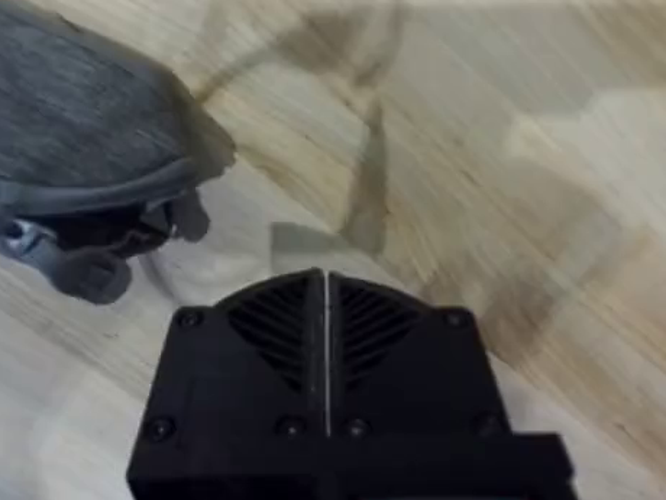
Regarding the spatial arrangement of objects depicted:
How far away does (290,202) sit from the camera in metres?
0.24

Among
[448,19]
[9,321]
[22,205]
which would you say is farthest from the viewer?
[9,321]

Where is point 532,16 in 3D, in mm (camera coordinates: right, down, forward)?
(79, -93, 213)

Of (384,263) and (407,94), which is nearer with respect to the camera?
(407,94)

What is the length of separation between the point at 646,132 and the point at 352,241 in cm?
13.3

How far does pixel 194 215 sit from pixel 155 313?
5.6cm

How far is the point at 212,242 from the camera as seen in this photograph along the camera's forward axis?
0.806 ft

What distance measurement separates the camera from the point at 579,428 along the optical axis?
11.00 inches

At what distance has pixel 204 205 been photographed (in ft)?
0.79

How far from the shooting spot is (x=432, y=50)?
0.22 metres

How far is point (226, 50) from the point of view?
217 mm

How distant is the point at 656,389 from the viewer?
10.68 inches

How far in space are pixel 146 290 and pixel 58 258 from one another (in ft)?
0.22

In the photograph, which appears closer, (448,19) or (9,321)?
(448,19)

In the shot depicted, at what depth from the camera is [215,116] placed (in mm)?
226

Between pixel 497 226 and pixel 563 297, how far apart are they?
0.05m

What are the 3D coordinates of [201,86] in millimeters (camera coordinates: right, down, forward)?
(-56, -69, 222)

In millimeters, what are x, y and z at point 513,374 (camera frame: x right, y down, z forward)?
(90, 62, 269)

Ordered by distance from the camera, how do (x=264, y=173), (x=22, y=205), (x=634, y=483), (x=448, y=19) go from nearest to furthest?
(x=22, y=205) → (x=448, y=19) → (x=264, y=173) → (x=634, y=483)

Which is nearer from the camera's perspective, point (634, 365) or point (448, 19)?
point (448, 19)

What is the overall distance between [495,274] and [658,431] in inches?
4.98

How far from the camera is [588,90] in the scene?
0.22 m

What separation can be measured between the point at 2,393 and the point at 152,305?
0.10m
